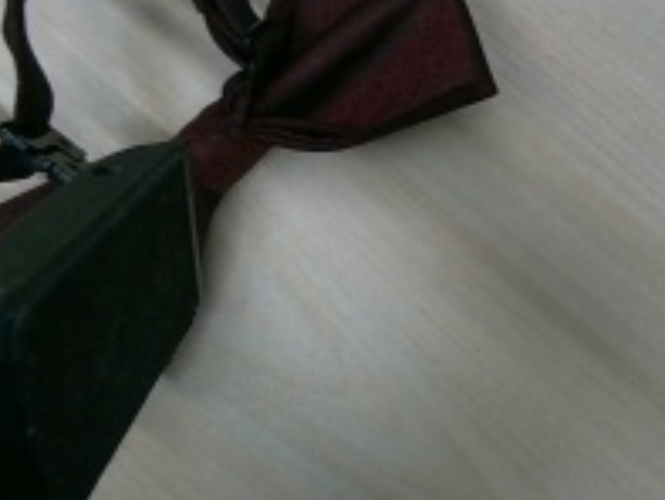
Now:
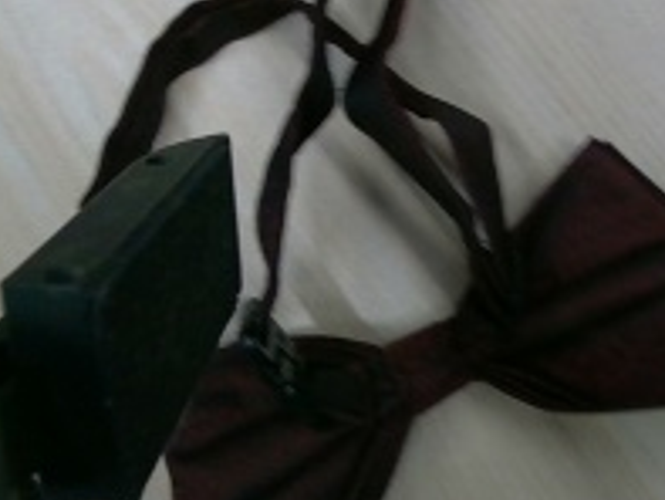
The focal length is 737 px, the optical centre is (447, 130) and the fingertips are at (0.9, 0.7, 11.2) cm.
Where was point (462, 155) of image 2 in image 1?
out of view
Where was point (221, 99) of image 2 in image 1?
out of view
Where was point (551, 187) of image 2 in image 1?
out of view
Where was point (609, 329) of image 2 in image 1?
[364, 67]
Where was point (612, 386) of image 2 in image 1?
[372, 112]
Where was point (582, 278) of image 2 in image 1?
[329, 28]
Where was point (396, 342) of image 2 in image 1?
[180, 132]
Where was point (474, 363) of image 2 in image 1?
[238, 121]
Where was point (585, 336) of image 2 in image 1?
[344, 79]
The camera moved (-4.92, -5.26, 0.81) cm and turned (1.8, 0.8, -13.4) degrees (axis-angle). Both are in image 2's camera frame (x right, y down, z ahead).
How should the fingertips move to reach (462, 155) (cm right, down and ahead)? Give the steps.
In image 1: out of view, so can't triangulate
Estimated depth ≈ 14.4 cm
Right of the camera = (x - centre x) × depth / focal length = (462 - 447) × 14.4 / 737 = 0.3 cm
Down from the camera = (y - centre y) × depth / focal length = (155 - 130) × 14.4 / 737 = 0.5 cm
From the fingertips = (right, down, depth) - fingertips = (0.3, 0.5, 14.4) - (0.9, 0.7, 11.2) = (-0.6, -0.2, 3.2) cm
Would the fingertips close on that exact spot? no
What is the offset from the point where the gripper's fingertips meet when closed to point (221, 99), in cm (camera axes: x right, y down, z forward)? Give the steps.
In image 1: out of view, so can't triangulate
Estimated depth ≈ 16.8 cm
Right of the camera = (x - centre x) × depth / focal length = (221 - 447) × 16.8 / 737 = -5.2 cm
Down from the camera = (y - centre y) × depth / focal length = (99 - 130) × 16.8 / 737 = -0.7 cm
From the fingertips = (right, down, depth) - fingertips = (-5.2, -0.7, 16.8) - (0.9, 0.7, 11.2) = (-6.1, -1.4, 5.6) cm
Would the fingertips close on that exact spot? no
